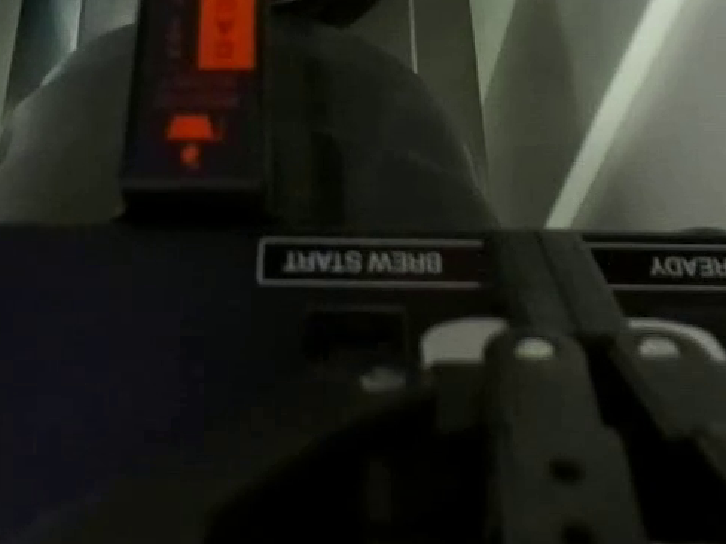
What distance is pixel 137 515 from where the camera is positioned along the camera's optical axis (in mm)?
99

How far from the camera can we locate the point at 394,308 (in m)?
0.178

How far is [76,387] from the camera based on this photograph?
0.551ft

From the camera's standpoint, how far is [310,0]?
0.346 meters

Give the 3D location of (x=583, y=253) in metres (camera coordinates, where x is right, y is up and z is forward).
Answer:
(0.032, 0.003, 0.158)

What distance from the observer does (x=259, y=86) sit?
19.2 cm

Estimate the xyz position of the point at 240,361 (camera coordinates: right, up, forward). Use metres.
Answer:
(-0.019, -0.014, 0.172)

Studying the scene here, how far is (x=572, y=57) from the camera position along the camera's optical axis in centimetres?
55.3

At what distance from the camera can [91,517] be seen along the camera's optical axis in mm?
99

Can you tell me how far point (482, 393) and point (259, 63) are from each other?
0.305 ft

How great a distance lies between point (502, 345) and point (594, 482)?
0.112 ft

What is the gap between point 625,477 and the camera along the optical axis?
0.099 m

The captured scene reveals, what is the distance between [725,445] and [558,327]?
0.036 m

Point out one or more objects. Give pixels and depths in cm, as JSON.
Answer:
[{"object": "coffee maker", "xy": [12, 345], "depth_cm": 17.1}]
